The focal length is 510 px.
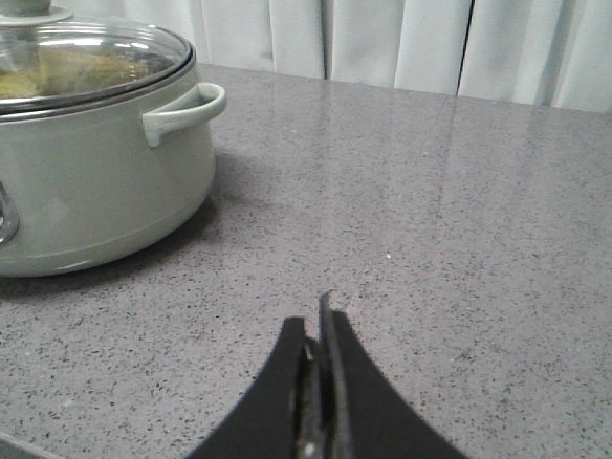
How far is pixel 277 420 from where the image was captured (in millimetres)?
75

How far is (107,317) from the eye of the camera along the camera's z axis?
0.363 metres

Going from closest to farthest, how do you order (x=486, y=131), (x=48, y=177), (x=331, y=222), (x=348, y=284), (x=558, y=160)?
1. (x=48, y=177)
2. (x=348, y=284)
3. (x=331, y=222)
4. (x=558, y=160)
5. (x=486, y=131)

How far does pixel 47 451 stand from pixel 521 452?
0.829 feet

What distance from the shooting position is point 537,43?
0.670 meters

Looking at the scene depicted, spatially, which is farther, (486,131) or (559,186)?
(486,131)

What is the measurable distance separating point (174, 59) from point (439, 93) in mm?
452

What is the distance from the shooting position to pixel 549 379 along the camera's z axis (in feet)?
1.057

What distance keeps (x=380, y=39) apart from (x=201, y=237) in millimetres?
461

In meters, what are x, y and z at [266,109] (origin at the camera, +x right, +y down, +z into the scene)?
(-0.053, -0.162, 0.693)

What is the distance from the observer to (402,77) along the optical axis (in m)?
0.759

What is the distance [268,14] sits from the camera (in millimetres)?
777

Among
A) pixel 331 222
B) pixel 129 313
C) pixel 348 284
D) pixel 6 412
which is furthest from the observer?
pixel 331 222

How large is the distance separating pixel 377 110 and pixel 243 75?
242mm

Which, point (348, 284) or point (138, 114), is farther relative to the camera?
point (348, 284)

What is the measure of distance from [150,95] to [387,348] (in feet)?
0.762

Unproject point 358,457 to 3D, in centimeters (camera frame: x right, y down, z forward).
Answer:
(0.7, 2.8, 6.5)

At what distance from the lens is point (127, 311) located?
0.368 metres

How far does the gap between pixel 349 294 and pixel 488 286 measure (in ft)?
0.351

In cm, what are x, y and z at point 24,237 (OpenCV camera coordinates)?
(-18.8, 0.5, 34.9)

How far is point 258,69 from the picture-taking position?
83.6 cm

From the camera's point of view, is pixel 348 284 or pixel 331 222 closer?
pixel 348 284

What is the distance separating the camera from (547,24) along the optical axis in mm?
653
